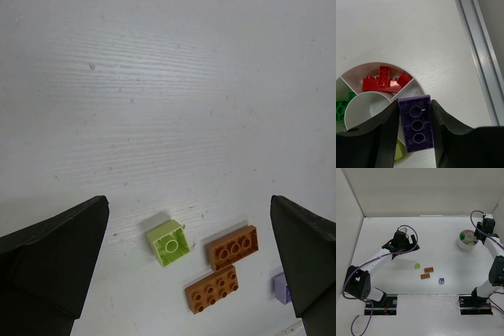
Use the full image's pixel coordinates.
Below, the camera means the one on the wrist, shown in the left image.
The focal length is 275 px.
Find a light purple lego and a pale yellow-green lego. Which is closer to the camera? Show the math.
Light purple lego: at (280, 287), depth ≈ 36.3 cm
Pale yellow-green lego: at (169, 242), depth ≈ 25.8 cm
Compare the depths: 25.8 < 36.3
Answer: pale yellow-green lego
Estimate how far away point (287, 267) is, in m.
0.122
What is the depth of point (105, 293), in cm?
25.8
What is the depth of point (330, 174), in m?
0.393
